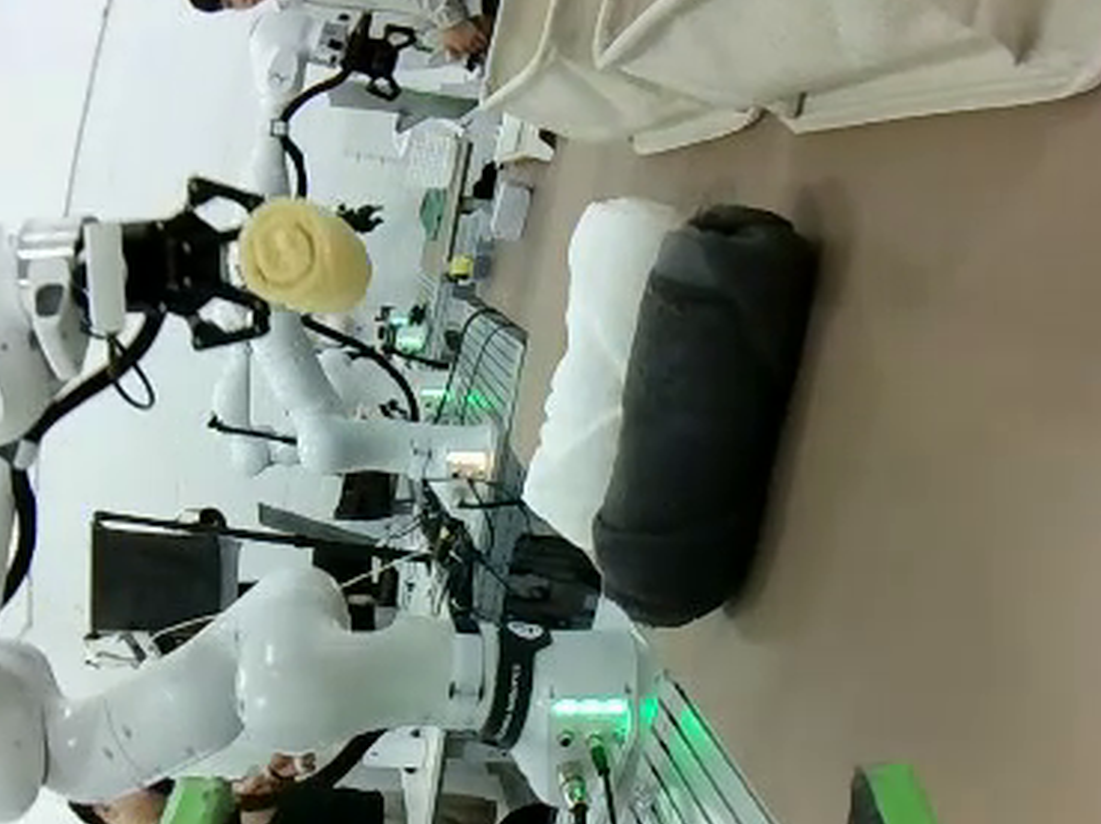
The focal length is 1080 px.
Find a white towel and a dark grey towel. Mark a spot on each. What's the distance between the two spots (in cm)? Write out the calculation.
White towel: pixel (590, 355), depth ≈ 66.3 cm
Dark grey towel: pixel (700, 403), depth ≈ 50.5 cm
Difference in the image plane ≈ 6.7 cm
Depth difference = 66.3 - 50.5 = 15.8 cm
Straight-line distance = √(difference in the image plane² + depth difference²) = √(6.7² + 15.8²) = 17.2 cm
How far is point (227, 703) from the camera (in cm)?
96.8
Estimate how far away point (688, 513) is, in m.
0.52
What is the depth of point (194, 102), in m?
3.89
